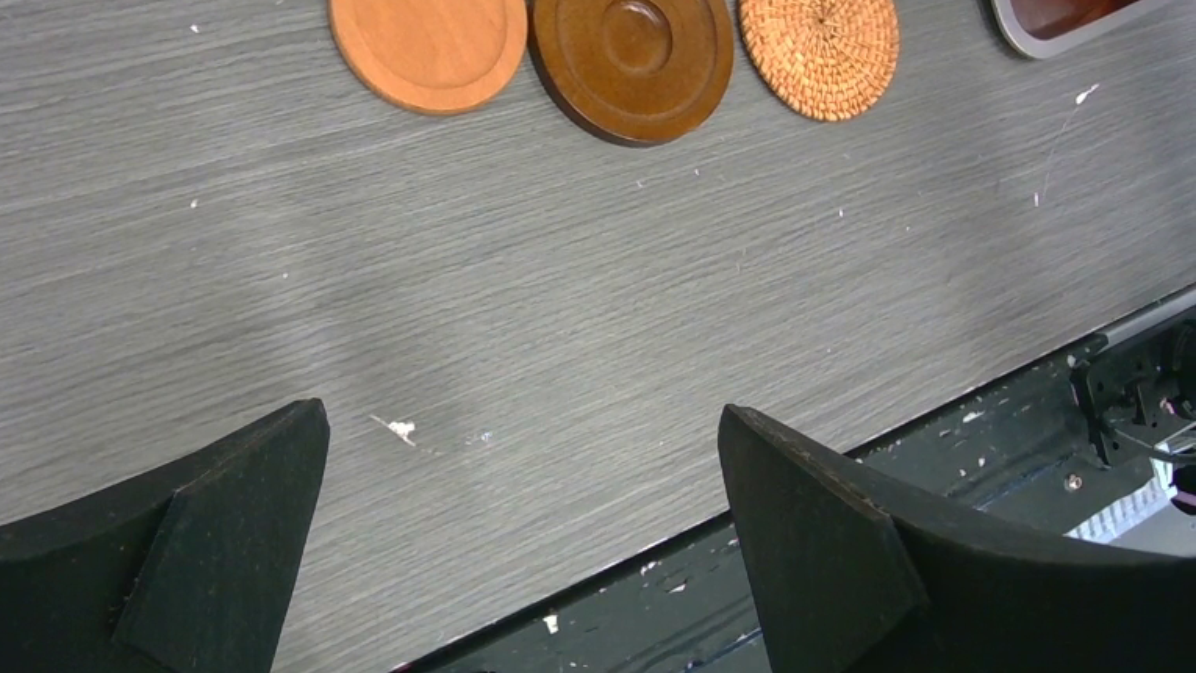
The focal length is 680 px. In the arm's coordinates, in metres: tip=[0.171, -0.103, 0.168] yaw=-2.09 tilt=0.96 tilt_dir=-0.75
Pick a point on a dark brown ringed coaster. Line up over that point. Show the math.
Dark brown ringed coaster: at (632, 22)
Going straight down, the gripper lands at: (411, 388)
Gap right in the picture ≈ 0.106 m
Gap up in the picture ≈ 0.181 m
Picture right, in the arm's axes = (cos(yaw), sin(yaw)) = (cos(-2.09), sin(-2.09)) = (-0.496, -0.868)
Picture up, in the arm's axes = (-sin(yaw), cos(yaw)) = (0.868, -0.496)
Move = gap right × picture right + gap up × picture up = 0.106 × (-0.496, -0.868) + 0.181 × (0.868, -0.496) = (0.105, -0.182) m
Goal = tip + move = (0.171, -0.103) + (0.105, -0.182) = (0.276, -0.285) m
Length of the move = √(0.105² + (-0.182)²) = 0.210 m
Lined up already (within 0.02 m)? 0.210 ≥ 0.02, so no
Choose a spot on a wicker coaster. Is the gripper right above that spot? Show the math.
Wicker coaster: at (821, 27)
Going straight down, the gripper lands at: (411, 388)
Gap right in the picture ≈ 0.224 m
Gap up in the picture ≈ 0.197 m
Picture right, in the arm's axes = (cos(yaw), sin(yaw)) = (cos(-2.09), sin(-2.09)) = (-0.496, -0.868)
Picture up, in the arm's axes = (-sin(yaw), cos(yaw)) = (0.868, -0.496)
Move = gap right × picture right + gap up × picture up = 0.224 × (-0.496, -0.868) + 0.197 × (0.868, -0.496) = (0.060, -0.292) m
Goal = tip + move = (0.171, -0.103) + (0.060, -0.292) = (0.231, -0.395) m
Length of the move = √(0.060² + (-0.292)²) = 0.298 m
Lined up (within 0.02 m)? 0.298 ≥ 0.02, so no
